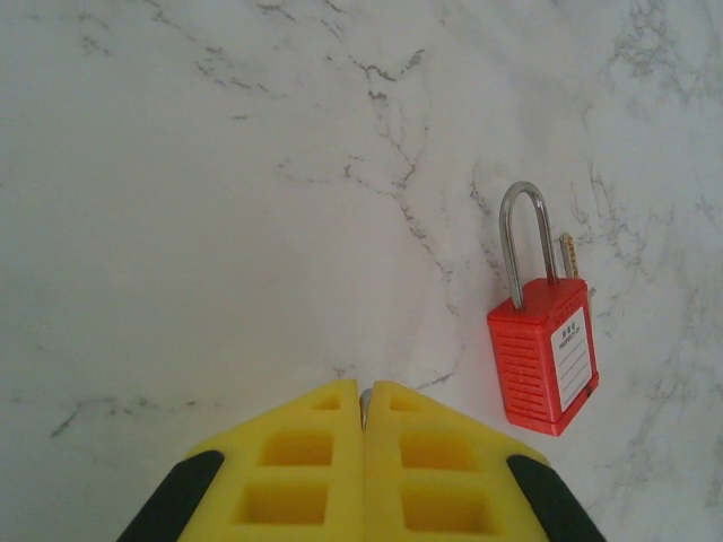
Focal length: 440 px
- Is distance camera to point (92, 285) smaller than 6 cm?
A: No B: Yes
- A: No
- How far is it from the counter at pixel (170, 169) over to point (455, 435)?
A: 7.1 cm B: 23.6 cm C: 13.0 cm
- A: 7.1 cm
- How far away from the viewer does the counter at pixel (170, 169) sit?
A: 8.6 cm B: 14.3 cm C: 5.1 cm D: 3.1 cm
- A: 8.6 cm
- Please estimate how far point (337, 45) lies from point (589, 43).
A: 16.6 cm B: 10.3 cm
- A: 16.6 cm
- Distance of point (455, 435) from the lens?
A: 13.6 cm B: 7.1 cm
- B: 7.1 cm
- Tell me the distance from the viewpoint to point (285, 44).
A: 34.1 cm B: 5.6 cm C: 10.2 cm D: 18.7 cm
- C: 10.2 cm
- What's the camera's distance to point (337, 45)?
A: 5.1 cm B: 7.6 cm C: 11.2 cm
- C: 11.2 cm
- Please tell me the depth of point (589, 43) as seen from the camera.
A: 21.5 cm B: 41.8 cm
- A: 21.5 cm
